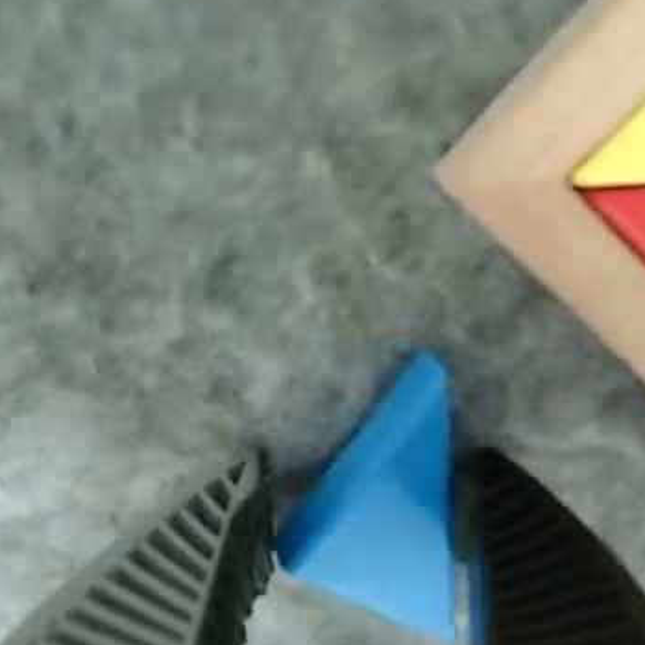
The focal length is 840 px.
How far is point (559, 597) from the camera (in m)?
0.092
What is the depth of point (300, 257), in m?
0.102
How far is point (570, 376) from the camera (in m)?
0.112
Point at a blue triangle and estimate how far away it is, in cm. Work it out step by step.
Location: (387, 509)
Edges: (299, 501), (450, 497)
Apparent size = sqrt((450 - 299)^2 + (501 - 497)^2) = 151 px
Actual size ≈ 2.0 cm
Distance = focal length * actual size / apparent size = 840 * 2.0 / 151 = 11.1 cm
